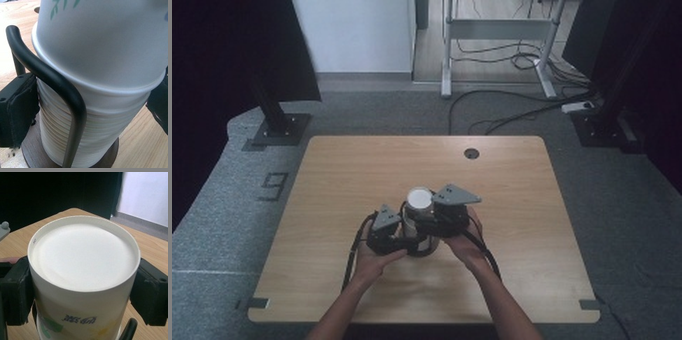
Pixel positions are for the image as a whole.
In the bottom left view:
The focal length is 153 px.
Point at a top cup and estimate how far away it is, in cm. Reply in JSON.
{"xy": [83, 273], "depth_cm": 7.0}
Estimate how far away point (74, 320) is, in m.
0.07
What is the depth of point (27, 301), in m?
0.07
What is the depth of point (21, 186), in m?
1.14
